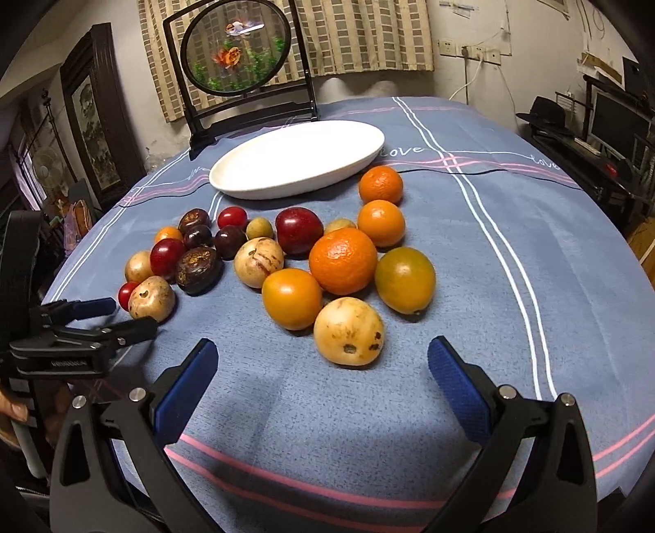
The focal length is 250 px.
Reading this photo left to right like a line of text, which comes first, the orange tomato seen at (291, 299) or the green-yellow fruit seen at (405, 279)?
the orange tomato
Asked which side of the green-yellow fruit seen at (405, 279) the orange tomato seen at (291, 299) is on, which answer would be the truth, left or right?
left
